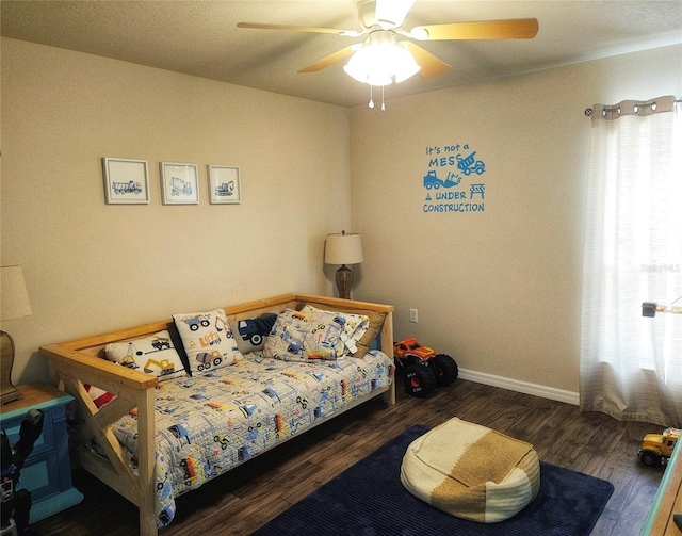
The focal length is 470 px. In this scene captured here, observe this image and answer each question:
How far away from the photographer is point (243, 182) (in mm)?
3652

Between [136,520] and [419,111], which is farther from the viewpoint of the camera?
[419,111]

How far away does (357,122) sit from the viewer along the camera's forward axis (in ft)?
14.7

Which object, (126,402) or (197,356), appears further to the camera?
(197,356)

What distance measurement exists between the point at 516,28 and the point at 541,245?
2013 mm

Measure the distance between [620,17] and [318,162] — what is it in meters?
2.48

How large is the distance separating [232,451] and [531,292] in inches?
95.9

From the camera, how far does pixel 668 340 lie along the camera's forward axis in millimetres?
2982

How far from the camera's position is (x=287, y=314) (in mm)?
3545

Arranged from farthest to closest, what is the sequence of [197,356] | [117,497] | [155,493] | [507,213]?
1. [507,213]
2. [197,356]
3. [117,497]
4. [155,493]

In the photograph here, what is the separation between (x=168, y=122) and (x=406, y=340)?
8.19ft

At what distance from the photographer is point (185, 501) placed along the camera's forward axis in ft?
8.01

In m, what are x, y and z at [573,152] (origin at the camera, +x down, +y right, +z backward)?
(-0.80, 1.63, -3.30)

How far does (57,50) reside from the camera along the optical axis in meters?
2.64

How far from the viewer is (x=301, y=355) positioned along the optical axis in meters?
3.27

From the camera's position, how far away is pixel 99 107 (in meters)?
2.83

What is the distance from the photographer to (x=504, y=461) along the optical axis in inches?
94.4

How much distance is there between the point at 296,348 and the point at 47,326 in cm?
151

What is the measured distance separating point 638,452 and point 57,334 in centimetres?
343

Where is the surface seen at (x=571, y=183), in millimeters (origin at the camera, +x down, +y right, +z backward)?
(-594, 1627, -3332)

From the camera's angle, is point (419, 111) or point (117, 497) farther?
point (419, 111)

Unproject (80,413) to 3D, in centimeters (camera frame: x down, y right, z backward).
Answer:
(78, -139, -251)

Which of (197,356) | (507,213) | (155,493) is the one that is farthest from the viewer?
(507,213)
